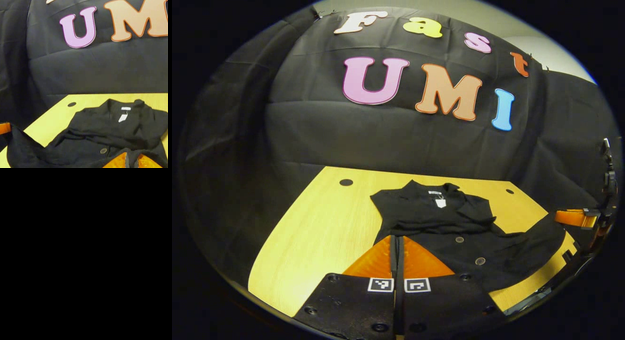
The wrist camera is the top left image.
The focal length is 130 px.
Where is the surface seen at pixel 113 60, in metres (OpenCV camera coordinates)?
(0.171, -0.163, 0.787)

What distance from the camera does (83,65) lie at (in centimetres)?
90.8

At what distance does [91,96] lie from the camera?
0.87 m

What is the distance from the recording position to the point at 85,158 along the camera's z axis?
33.7 cm

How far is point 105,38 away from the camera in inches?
30.31

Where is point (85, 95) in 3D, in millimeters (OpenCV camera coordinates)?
(10, 89, 906)

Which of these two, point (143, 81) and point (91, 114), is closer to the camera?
point (91, 114)

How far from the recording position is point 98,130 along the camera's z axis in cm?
44.2

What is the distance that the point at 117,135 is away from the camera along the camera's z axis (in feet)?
1.24

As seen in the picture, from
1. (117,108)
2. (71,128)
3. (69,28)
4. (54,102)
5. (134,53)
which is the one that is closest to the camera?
(71,128)

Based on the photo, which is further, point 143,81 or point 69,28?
point 69,28

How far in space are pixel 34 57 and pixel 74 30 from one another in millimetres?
484

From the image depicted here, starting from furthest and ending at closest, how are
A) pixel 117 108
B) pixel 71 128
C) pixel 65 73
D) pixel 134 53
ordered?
pixel 65 73, pixel 134 53, pixel 117 108, pixel 71 128

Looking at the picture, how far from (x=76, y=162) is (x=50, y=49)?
92.1 centimetres

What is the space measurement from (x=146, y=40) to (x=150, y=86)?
0.998 ft

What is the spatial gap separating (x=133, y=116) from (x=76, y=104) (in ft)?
1.31

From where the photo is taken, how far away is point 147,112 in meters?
0.47

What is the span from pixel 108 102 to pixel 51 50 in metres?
0.68

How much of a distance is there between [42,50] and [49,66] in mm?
175

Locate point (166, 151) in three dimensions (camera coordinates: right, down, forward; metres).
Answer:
(0.225, 0.213, 0.278)

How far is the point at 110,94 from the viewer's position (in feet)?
2.68

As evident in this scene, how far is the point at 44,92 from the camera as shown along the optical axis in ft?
3.96

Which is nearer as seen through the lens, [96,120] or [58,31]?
[96,120]
